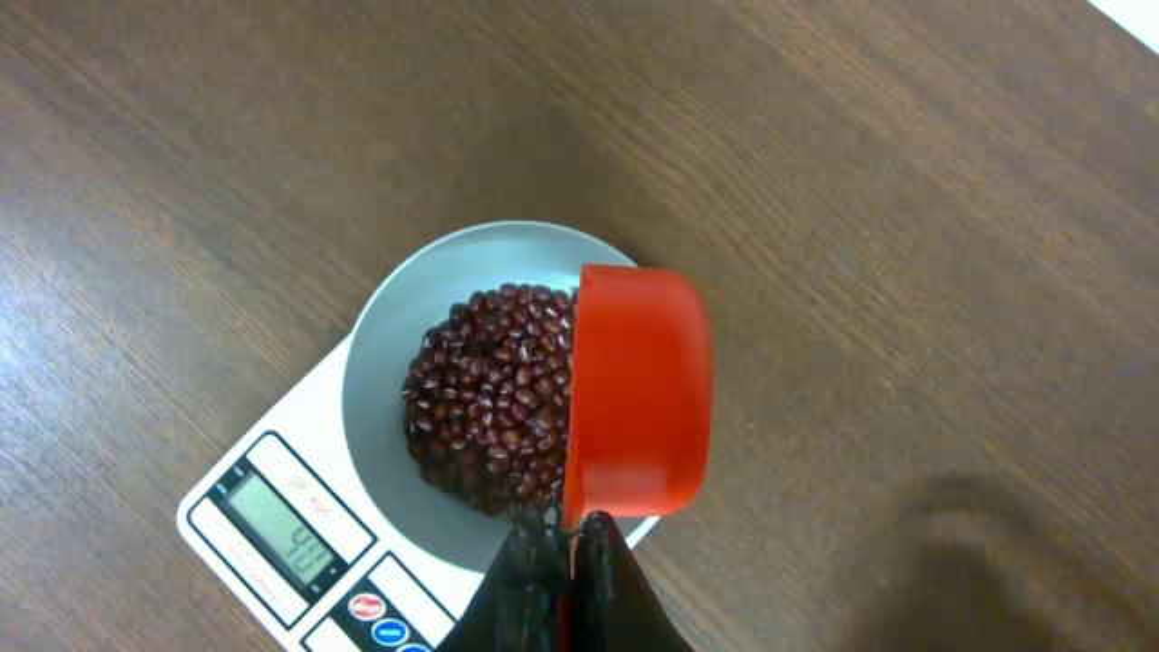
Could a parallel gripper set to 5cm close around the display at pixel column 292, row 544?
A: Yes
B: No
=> A
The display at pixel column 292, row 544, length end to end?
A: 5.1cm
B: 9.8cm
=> A
